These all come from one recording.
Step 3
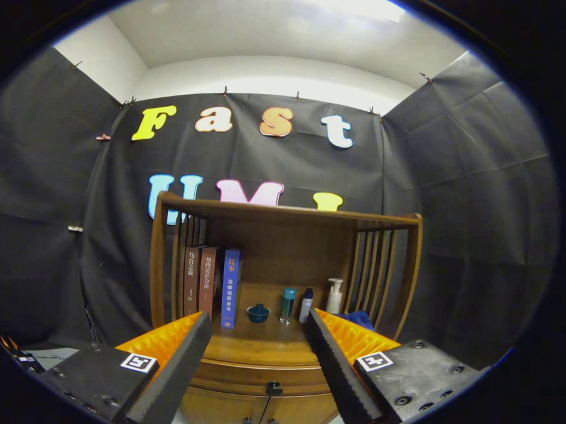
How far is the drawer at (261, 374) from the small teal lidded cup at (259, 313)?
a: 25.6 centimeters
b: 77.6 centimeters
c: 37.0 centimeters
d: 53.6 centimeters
a
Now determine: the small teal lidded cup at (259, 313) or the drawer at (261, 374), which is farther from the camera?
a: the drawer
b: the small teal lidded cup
b
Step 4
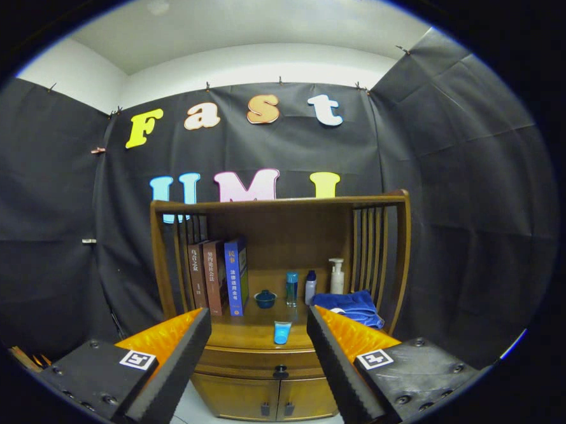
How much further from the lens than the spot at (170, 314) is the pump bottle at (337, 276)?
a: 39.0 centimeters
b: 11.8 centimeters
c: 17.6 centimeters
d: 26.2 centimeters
d
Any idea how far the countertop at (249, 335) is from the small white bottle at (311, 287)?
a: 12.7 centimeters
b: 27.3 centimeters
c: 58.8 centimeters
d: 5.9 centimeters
b
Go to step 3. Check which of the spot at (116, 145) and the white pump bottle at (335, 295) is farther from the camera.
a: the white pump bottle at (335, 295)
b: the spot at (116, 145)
b
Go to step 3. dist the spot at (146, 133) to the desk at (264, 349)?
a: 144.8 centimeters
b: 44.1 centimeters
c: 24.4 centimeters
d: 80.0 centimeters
a
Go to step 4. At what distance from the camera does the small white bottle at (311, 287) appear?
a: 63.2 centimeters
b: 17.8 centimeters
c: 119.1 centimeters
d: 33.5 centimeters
a
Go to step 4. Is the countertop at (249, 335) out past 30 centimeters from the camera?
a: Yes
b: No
a
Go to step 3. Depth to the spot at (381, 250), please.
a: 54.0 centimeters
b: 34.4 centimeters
a
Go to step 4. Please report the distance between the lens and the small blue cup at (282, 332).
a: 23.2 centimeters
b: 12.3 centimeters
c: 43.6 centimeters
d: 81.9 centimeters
c
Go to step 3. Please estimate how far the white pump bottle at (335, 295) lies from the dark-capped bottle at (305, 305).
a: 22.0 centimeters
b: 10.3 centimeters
b
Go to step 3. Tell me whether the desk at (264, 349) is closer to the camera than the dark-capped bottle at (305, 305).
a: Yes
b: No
a
